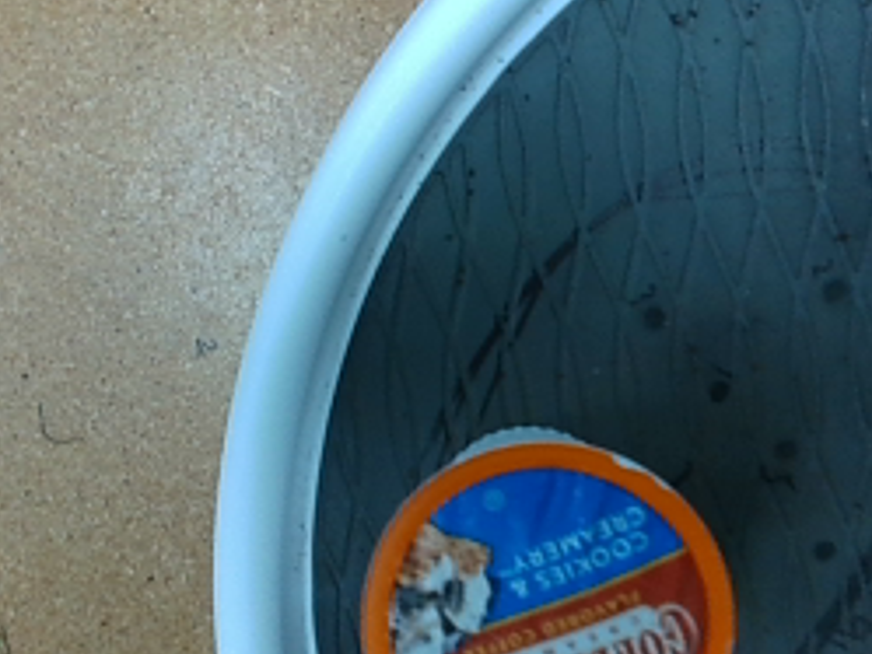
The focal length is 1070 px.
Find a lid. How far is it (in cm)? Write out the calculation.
Position in the image: (548, 603)
Endpoints: (365, 596), (730, 596)
Apparent size = 730 − 365 = 365 px
Actual size ≈ 4.9 cm
Distance from the camera = focal length × actual size / apparent size = 1070 × 4.9 / 365 = 14.4 cm
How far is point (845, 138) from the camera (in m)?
0.18
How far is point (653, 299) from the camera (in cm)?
18.4
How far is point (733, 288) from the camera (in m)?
0.18
